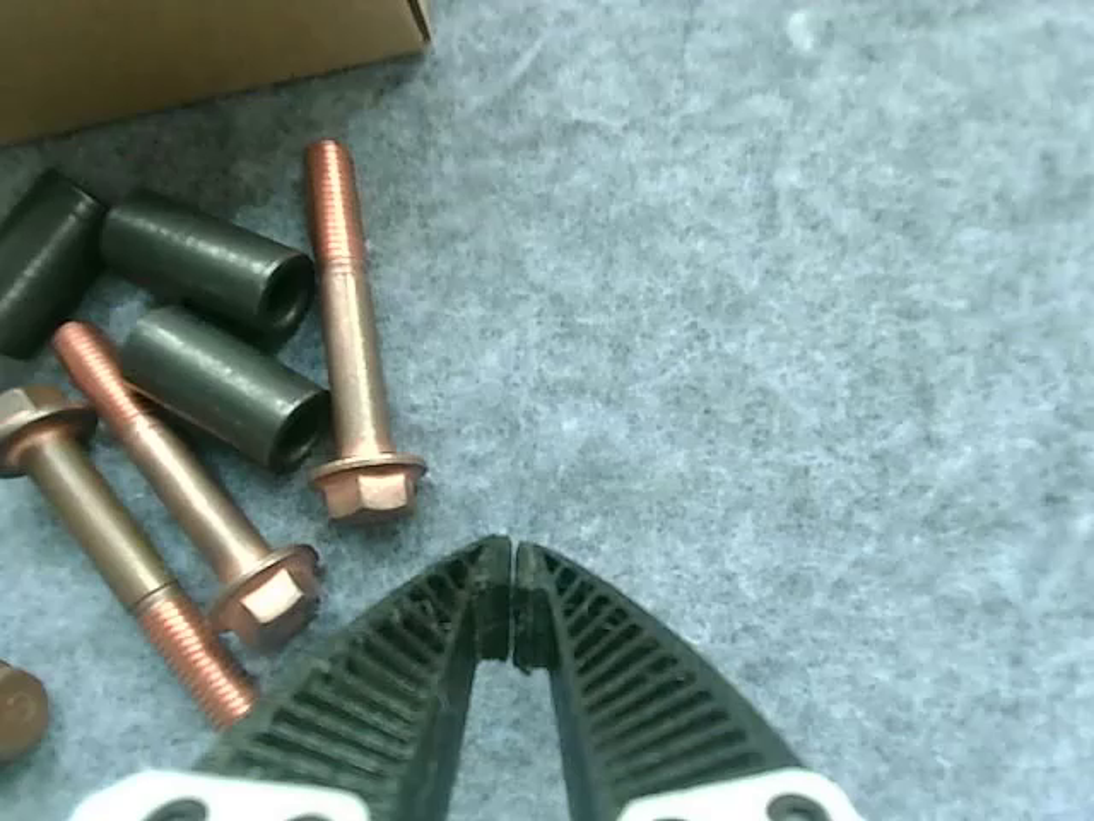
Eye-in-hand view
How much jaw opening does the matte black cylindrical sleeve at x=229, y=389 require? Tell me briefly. Something like 1.6cm.
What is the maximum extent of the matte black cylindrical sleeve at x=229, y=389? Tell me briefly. Probably 3.6cm.
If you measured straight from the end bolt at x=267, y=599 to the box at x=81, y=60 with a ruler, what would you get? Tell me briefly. Just about 10.2cm.
